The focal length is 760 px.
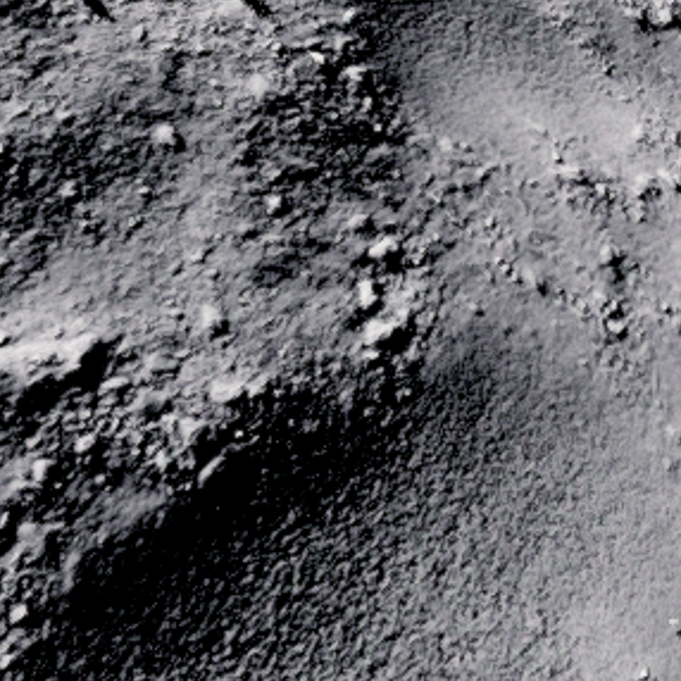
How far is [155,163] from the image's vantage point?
155cm

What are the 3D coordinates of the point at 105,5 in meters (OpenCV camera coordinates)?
(-0.49, -0.71, 1.73)

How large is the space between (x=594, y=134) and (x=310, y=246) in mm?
1110

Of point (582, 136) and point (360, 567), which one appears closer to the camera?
point (360, 567)

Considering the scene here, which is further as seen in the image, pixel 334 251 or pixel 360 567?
pixel 334 251

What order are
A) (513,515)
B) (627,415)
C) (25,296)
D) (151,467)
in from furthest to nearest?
(627,415) → (513,515) → (25,296) → (151,467)

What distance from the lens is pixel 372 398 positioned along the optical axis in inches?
56.8

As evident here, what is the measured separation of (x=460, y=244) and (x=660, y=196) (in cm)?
83

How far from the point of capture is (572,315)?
1788 mm

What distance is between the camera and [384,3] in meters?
2.12

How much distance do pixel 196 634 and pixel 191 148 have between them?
3.14ft

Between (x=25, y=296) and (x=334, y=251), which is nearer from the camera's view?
(x=25, y=296)

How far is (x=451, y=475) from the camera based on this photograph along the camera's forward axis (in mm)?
1418

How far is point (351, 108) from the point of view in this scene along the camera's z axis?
1848mm

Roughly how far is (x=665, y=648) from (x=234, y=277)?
1100 mm

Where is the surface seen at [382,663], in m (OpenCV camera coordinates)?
(0.07, 0.52, 1.19)

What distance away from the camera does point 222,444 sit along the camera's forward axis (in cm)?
129

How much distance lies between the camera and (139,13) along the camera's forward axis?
5.75 ft

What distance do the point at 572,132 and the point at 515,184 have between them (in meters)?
0.38

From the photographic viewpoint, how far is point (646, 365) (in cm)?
180

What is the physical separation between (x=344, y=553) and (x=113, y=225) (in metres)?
0.73

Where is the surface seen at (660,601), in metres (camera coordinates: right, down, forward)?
(0.65, 0.53, 1.46)

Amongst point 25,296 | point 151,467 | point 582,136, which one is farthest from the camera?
point 582,136
